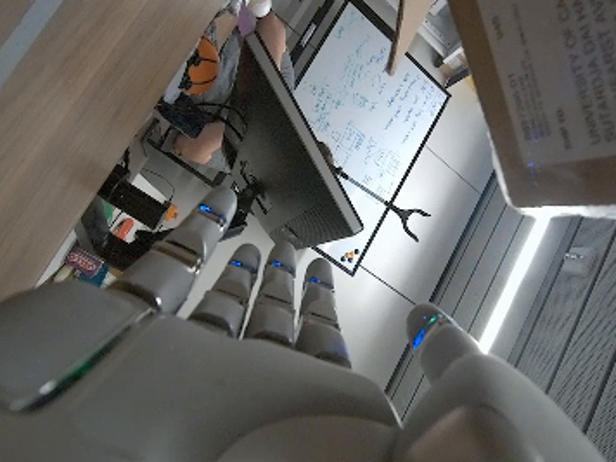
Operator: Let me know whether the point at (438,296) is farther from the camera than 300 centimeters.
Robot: no
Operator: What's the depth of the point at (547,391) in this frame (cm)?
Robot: 146.3 centimeters
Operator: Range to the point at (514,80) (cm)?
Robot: 11.6 centimeters
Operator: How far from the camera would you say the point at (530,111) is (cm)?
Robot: 11.4 centimeters
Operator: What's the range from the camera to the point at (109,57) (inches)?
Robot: 12.7 inches
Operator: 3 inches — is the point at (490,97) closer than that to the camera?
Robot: no
